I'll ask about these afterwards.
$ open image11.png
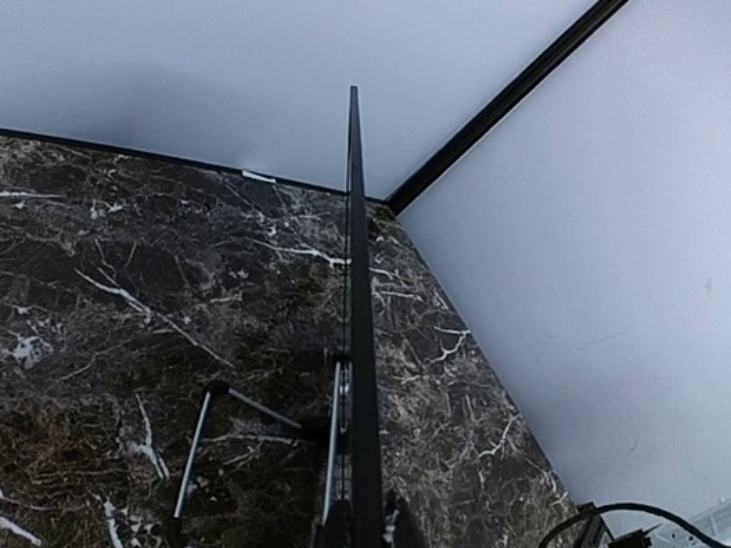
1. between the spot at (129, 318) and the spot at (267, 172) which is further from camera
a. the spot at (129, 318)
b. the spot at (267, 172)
b
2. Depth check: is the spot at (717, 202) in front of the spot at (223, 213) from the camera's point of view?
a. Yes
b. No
b
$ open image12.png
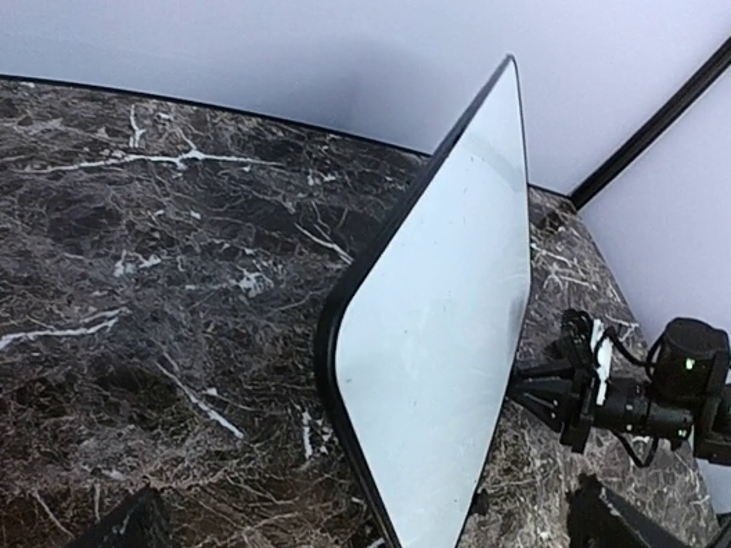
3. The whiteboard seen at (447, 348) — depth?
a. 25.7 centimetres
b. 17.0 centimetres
a
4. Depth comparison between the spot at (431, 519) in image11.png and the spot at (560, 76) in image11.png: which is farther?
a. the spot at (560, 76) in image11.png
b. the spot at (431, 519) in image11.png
a
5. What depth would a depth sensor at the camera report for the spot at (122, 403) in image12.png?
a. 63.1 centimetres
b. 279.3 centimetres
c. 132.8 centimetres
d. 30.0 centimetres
d
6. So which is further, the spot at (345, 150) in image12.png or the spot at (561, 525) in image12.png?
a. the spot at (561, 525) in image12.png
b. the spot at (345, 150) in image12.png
b
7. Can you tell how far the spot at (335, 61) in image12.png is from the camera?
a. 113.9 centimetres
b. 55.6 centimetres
b
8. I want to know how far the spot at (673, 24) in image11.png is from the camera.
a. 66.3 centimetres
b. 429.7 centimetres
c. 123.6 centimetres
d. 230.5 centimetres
a
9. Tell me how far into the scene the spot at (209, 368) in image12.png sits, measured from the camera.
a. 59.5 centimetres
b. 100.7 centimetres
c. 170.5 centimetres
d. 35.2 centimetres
d
